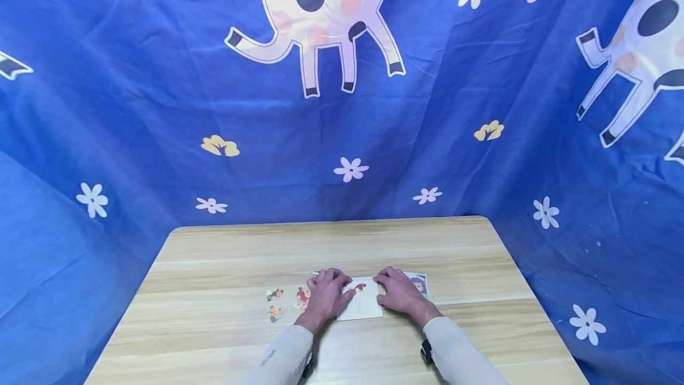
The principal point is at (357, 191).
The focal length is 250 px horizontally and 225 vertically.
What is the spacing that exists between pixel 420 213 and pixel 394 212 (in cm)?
8.3

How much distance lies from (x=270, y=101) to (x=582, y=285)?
2.482 ft

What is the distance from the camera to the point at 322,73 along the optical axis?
43.8cm

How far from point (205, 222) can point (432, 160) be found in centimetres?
66.7

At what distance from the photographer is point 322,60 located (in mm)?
416

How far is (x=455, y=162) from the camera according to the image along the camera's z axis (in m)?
0.673

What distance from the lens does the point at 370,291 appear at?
64.5 centimetres

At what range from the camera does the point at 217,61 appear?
39.1 cm

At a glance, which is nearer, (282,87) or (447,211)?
(282,87)

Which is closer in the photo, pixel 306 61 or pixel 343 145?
pixel 306 61

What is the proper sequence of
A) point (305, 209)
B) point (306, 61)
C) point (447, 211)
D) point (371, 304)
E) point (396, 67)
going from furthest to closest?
1. point (447, 211)
2. point (305, 209)
3. point (371, 304)
4. point (396, 67)
5. point (306, 61)

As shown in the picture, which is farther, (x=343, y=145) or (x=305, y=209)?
(x=305, y=209)

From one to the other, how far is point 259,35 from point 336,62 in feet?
0.408

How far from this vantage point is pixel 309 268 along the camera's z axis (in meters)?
0.674

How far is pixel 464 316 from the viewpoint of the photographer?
618 mm

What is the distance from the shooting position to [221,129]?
489 mm

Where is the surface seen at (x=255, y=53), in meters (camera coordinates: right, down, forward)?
(-0.156, -0.234, 0.385)

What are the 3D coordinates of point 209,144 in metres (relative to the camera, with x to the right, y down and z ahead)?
(-0.303, -0.106, 0.516)

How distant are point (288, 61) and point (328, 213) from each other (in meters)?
0.482

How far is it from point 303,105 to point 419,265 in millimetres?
550

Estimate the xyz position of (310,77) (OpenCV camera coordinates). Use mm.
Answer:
(-83, -219, 435)

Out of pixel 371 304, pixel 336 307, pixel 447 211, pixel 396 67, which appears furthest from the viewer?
pixel 447 211

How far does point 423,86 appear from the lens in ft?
1.570
